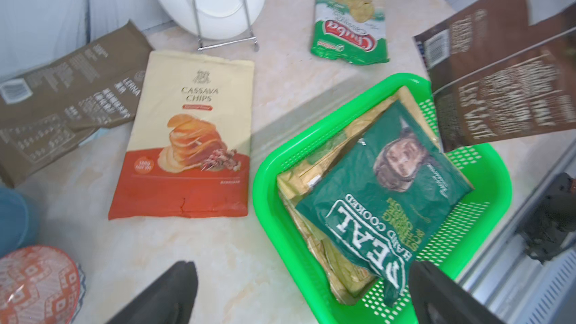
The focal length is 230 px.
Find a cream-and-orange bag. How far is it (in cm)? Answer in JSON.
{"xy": [184, 173], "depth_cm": 36.2}
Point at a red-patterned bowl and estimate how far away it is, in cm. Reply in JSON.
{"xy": [26, 293], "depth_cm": 25.5}
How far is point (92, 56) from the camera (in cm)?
42.1
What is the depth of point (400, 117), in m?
0.39
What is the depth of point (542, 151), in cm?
51.2
